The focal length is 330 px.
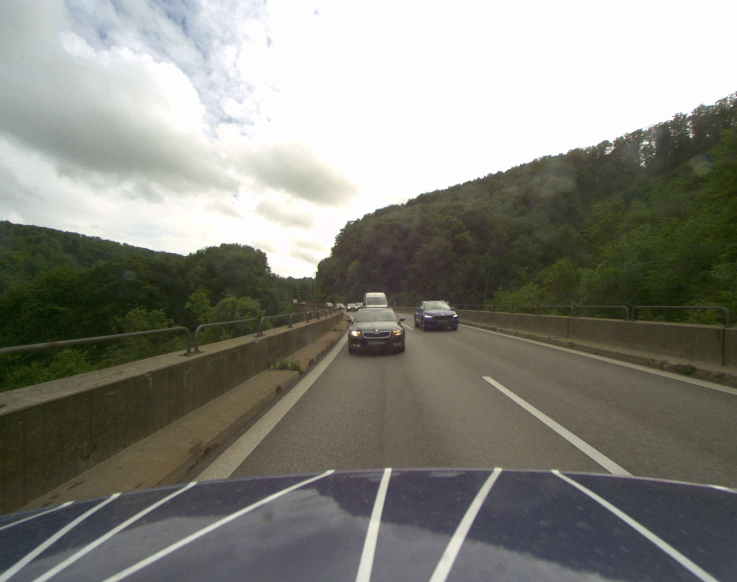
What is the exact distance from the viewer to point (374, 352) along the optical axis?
9.35m

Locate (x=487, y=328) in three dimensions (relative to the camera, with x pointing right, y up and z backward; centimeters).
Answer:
(645, -200, -1700)

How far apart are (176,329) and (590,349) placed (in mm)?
35238

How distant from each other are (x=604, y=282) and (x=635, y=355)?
19733mm

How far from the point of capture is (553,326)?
37.9 feet

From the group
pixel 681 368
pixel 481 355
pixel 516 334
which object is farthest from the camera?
pixel 516 334

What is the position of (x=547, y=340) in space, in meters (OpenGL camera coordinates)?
(6.43, -1.79, -11.16)

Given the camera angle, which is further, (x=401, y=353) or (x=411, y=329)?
(x=411, y=329)

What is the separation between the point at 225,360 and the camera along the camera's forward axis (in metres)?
5.34

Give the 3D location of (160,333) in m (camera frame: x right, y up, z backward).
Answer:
(-20.85, -4.38, -34.04)

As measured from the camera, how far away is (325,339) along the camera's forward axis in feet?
46.3

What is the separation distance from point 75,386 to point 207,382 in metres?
75.8

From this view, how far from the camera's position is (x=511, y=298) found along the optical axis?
3338cm

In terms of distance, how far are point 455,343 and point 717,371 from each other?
7832 millimetres

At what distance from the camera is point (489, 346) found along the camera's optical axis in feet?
37.7

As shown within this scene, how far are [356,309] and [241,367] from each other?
5246cm

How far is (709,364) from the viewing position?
5790 millimetres

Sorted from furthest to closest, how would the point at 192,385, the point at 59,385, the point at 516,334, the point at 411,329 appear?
the point at 59,385, the point at 411,329, the point at 516,334, the point at 192,385

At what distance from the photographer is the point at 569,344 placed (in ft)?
33.2

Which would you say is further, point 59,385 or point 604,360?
point 59,385

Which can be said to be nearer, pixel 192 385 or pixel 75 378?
pixel 192 385

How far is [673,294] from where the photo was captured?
21484mm

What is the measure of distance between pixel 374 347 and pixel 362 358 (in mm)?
714
